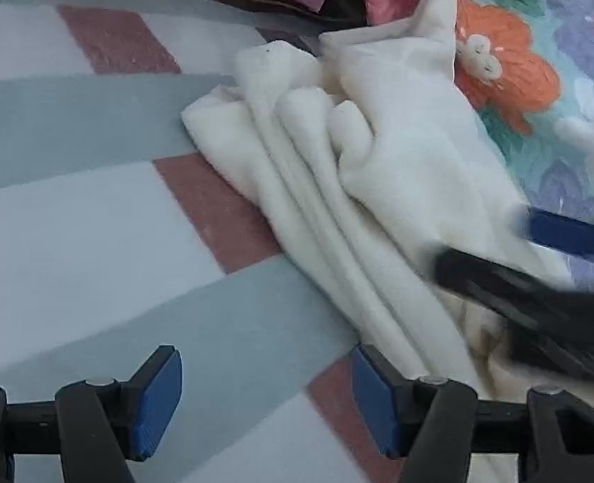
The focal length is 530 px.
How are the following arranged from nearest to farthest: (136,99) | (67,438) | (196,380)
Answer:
(67,438), (196,380), (136,99)

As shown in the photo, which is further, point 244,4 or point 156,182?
point 244,4

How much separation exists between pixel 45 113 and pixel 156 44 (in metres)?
0.12

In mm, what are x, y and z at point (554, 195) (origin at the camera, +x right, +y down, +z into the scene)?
(267, -47, 497)

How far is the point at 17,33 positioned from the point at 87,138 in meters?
0.08

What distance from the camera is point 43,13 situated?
26.5 cm

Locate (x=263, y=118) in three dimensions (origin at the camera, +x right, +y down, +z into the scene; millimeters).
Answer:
(-19, -71, 298)

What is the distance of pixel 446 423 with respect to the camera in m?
0.09

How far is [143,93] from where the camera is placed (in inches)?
11.14

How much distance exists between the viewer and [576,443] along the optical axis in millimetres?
83

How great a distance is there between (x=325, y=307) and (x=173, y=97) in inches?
5.96

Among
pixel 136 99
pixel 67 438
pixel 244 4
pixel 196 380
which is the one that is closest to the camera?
pixel 67 438

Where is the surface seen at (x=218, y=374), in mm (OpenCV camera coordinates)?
(-32, 54, 210)

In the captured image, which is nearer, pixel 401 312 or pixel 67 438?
pixel 67 438

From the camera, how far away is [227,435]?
195 millimetres

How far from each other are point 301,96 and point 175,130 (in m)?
0.07

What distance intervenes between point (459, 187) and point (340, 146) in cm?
6.9

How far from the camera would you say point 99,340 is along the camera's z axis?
18.3 cm

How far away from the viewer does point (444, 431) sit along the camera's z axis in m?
0.08

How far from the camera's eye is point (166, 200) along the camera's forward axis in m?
0.25

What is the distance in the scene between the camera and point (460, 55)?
0.49 metres

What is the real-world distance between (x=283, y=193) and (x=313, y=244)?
1.26 inches

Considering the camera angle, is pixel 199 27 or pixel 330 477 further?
pixel 199 27
